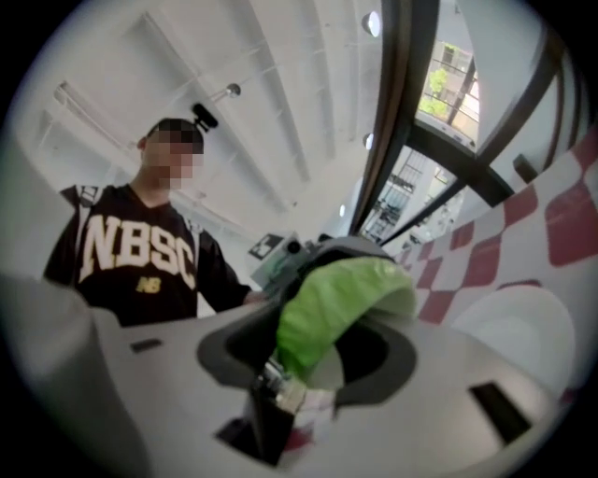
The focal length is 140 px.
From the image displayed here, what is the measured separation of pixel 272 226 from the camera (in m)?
5.385

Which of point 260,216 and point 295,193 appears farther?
point 295,193

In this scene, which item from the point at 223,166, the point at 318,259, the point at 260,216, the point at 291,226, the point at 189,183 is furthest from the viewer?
the point at 291,226

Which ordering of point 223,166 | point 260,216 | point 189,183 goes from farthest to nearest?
point 260,216, point 223,166, point 189,183

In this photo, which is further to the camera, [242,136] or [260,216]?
[260,216]

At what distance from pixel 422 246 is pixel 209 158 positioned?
335.6 cm

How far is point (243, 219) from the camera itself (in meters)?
3.984

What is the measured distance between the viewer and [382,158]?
1.073 feet

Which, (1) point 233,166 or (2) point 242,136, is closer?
(2) point 242,136

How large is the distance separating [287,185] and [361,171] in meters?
2.963

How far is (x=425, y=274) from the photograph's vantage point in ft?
0.927

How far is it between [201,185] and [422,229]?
7.436 m

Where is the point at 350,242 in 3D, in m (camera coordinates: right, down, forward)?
(0.059, 0.008, 0.165)

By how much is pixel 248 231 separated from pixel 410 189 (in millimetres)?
6204

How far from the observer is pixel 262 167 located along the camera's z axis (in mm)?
3177

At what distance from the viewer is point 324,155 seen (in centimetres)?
529.4

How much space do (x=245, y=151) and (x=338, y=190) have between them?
3660 millimetres

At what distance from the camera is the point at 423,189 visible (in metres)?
4.368

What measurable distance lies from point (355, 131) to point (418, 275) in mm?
6954

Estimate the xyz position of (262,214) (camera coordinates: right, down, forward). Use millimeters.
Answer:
(-1327, -705, 4553)

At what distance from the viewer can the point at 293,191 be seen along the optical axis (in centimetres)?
540.8

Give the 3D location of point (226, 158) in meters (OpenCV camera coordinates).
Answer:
(-1.625, -1.667, 2.597)

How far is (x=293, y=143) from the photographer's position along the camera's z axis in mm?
3881
